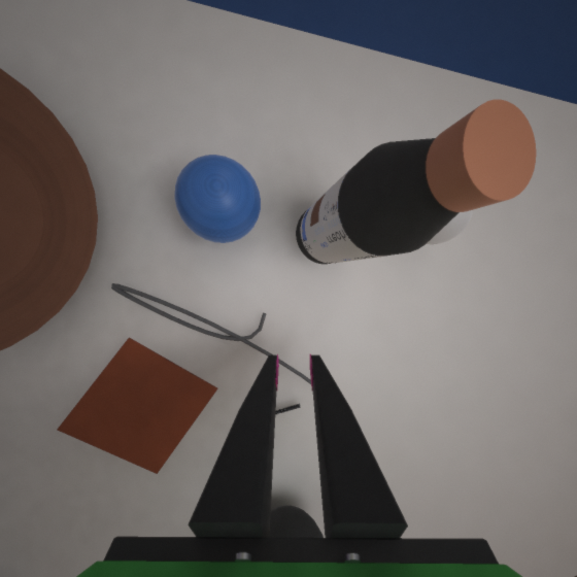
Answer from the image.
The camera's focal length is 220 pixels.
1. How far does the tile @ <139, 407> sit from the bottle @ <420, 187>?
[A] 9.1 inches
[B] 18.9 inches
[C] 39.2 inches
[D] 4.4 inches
A
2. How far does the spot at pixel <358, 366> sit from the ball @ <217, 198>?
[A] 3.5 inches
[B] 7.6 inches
B
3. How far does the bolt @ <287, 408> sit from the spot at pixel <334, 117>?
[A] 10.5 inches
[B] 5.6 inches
A
